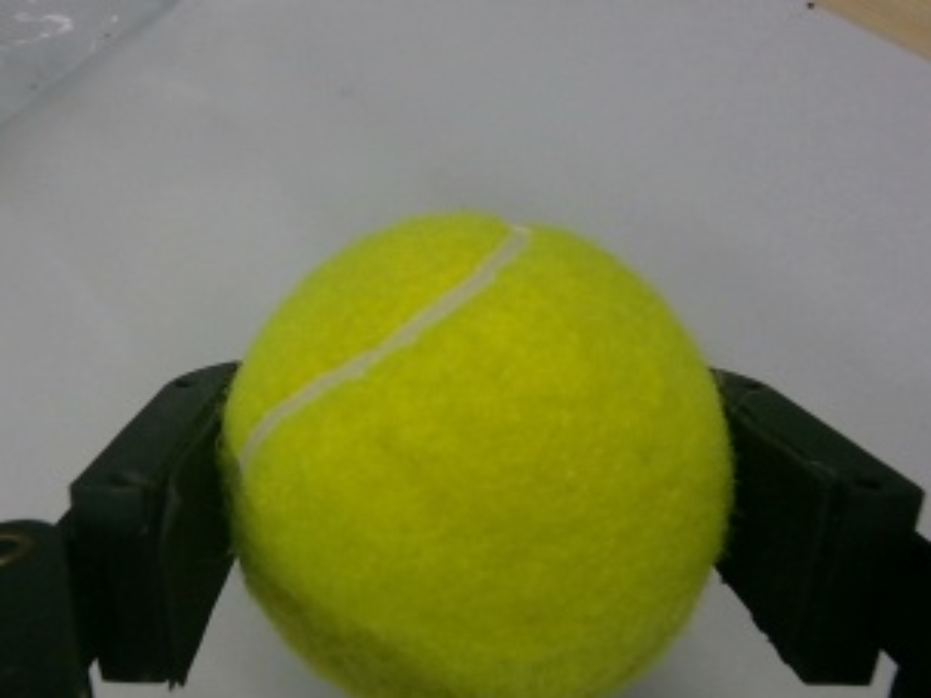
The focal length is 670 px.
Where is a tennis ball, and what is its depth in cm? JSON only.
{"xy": [474, 453], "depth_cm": 6.7}
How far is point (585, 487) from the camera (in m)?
0.067
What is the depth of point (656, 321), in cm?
7.6
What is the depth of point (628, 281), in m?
0.078
